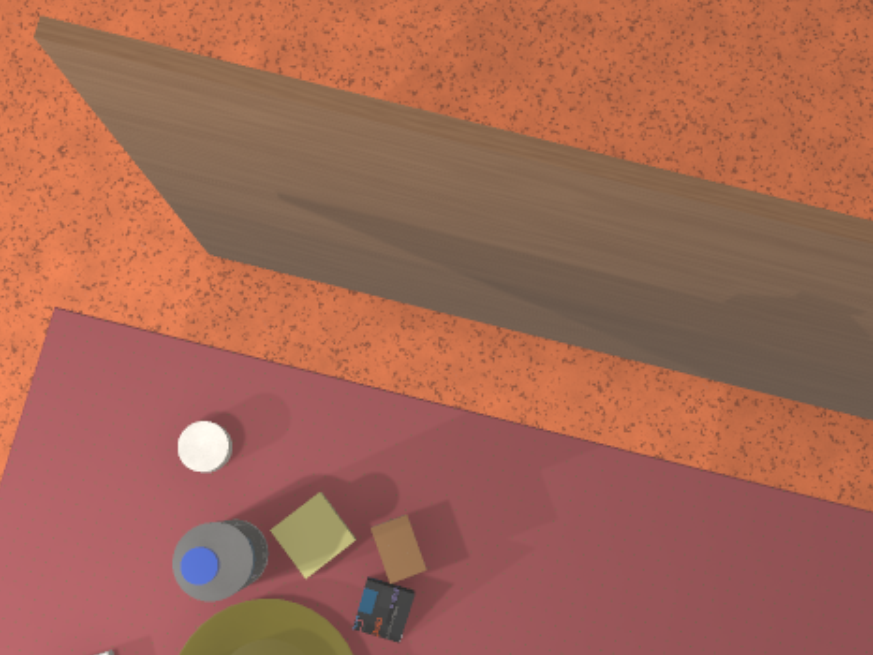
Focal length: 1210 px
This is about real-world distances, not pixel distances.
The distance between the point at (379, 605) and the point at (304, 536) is 0.097 meters.
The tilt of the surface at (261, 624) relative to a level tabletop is 27°.
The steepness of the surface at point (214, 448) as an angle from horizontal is 1°.
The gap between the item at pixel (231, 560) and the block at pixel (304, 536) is 0.011 meters.
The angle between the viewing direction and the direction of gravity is 8°.
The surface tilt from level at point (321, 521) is 0°.
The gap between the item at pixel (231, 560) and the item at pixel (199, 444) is 0.050 meters.
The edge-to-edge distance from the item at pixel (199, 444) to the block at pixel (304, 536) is 0.080 meters.
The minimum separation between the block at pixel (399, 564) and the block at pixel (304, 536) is 0.018 meters.
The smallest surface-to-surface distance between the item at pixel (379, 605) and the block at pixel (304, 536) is 0.035 meters.
